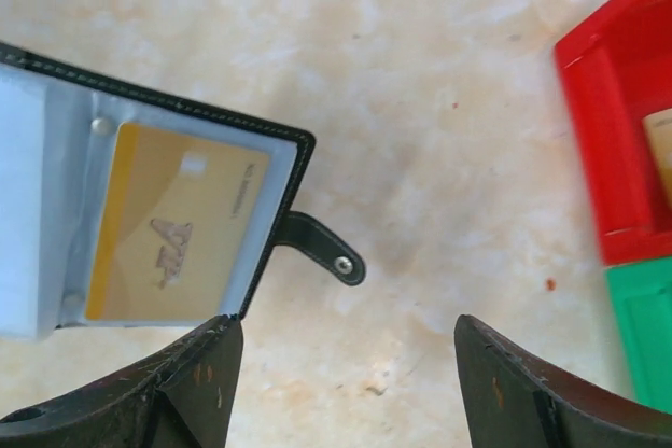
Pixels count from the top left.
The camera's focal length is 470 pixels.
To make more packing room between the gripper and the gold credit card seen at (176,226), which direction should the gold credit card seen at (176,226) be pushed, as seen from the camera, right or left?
left

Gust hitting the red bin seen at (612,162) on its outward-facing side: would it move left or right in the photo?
left

